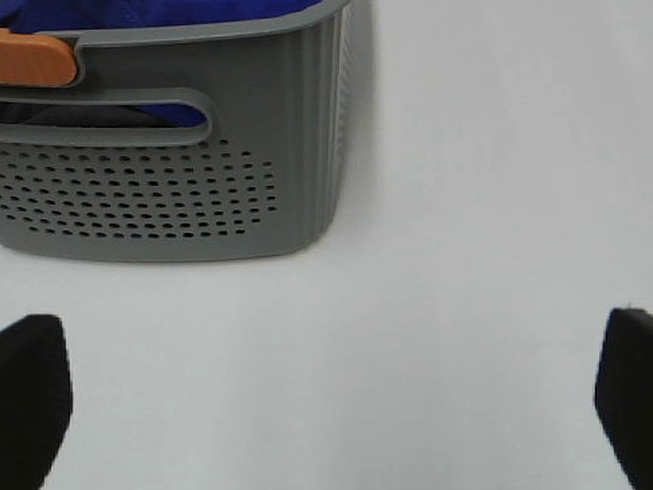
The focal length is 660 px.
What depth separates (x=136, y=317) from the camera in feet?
1.35

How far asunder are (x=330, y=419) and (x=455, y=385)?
73mm

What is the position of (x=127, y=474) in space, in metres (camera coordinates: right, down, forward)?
(-0.103, 0.118, 0.360)

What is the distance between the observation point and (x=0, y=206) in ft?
1.27

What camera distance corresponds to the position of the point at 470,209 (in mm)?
458

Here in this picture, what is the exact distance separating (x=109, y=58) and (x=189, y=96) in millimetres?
37

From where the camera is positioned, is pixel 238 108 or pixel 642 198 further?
pixel 642 198

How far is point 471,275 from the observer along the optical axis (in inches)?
16.83

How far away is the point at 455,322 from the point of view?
0.41 m

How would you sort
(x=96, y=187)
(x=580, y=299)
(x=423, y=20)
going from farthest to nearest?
(x=423, y=20)
(x=580, y=299)
(x=96, y=187)

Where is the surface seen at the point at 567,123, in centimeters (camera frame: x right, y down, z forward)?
(18.6, -9.4, 50.7)

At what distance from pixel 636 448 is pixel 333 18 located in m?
0.23

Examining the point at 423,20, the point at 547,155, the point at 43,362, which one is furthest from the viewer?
the point at 423,20

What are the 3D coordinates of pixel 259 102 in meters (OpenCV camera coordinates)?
(-0.032, -0.067, 0.311)

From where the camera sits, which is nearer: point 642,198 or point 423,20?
point 642,198

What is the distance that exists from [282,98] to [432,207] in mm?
181

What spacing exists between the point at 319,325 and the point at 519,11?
365 mm

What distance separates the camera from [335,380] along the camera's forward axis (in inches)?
15.28

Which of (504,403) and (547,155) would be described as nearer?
(504,403)

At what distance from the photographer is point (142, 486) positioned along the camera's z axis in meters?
0.36

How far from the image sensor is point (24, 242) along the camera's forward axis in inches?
16.55

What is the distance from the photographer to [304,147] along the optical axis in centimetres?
35.0

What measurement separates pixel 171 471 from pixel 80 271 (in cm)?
14.5
